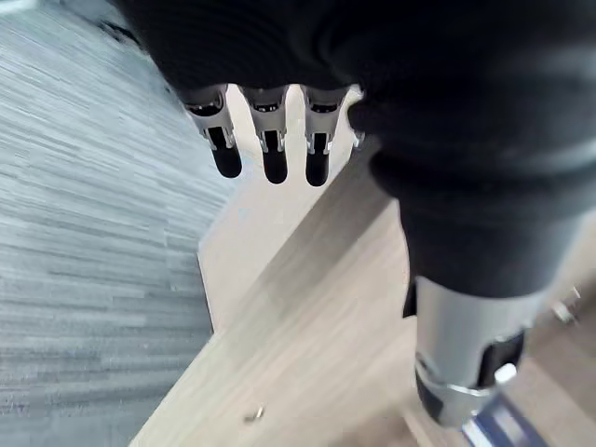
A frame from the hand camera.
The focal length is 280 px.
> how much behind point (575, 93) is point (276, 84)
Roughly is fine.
about 3 cm
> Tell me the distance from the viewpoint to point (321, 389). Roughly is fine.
about 22 cm
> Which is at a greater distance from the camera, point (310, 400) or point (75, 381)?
point (75, 381)
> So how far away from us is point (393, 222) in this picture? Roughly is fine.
about 13 cm
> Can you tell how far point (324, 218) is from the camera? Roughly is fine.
about 14 cm
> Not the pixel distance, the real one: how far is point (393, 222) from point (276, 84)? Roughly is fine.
about 8 cm
